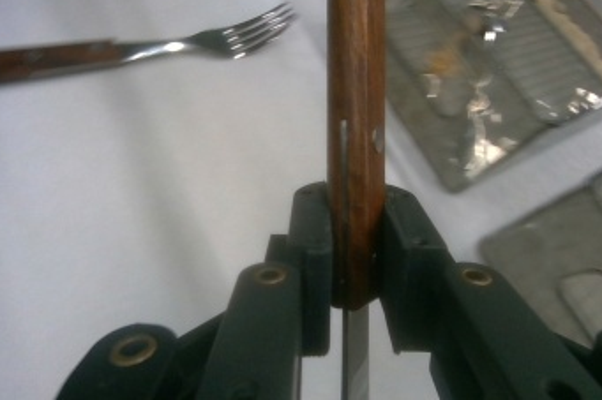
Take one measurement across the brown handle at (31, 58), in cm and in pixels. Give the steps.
Actual span ≈ 1.3 cm
Opposite edges: (30, 47), (33, 75)
Span in the image = √((33 - 30)² + (75 - 47)²) = 28 px
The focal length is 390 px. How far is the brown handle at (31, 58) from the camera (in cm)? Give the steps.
Depth = focal length · actual span / span in the image = 390 · 1.3 / 28 = 18.1 cm
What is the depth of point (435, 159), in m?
0.234
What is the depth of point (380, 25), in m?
0.087
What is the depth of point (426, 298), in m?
0.073
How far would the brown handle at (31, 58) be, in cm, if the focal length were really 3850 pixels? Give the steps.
Depth = focal length · actual span / span in the image = 3850 · 1.3 / 28 = 178.8 cm
